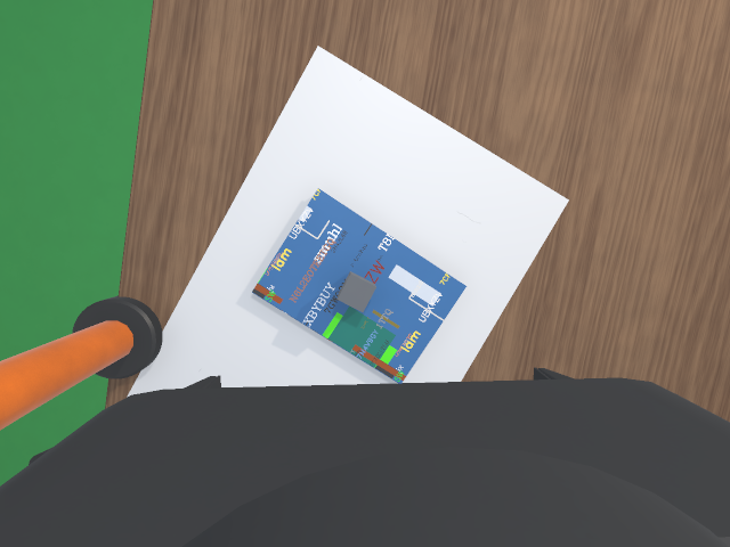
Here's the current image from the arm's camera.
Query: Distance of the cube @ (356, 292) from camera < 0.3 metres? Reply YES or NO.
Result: NO
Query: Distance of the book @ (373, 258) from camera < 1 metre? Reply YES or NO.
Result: YES
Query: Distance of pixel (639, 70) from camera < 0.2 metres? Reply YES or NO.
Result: NO
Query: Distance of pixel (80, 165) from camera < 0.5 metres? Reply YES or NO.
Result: NO
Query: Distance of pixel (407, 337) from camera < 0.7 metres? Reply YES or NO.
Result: YES
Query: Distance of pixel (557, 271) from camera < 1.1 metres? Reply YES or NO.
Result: YES
